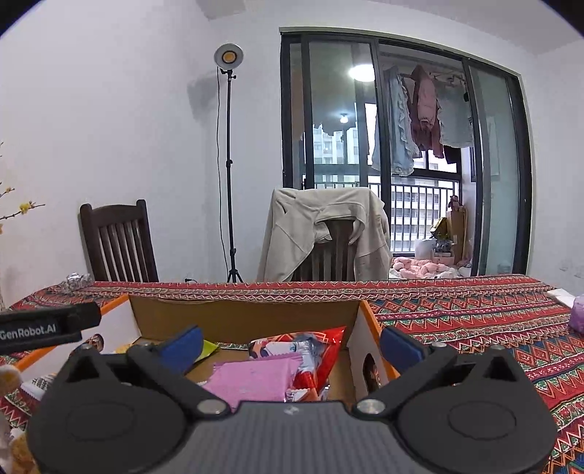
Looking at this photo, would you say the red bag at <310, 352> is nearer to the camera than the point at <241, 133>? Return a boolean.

True

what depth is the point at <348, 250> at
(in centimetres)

Approx. 112.0 cm

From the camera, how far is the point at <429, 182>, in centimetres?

Approx. 344.9 cm

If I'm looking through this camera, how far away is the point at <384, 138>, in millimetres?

Approx. 1817 mm

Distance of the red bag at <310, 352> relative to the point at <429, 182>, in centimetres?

Approx. 397.7 cm

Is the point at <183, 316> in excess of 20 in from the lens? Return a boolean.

False

